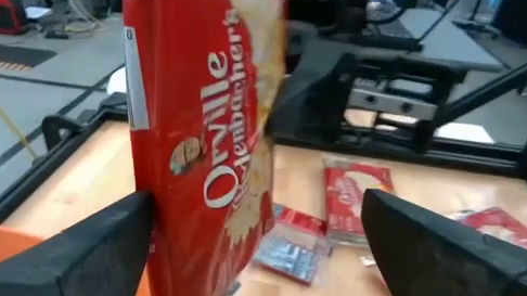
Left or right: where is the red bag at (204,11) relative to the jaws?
left
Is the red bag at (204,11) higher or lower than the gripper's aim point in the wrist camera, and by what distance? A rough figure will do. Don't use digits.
up by six centimetres
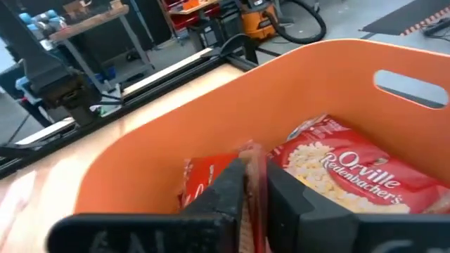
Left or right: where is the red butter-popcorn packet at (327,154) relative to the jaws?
right
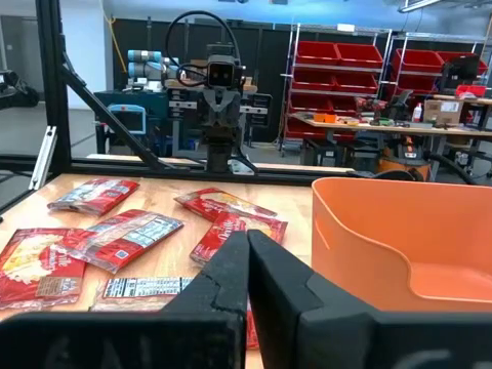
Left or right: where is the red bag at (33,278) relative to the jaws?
left
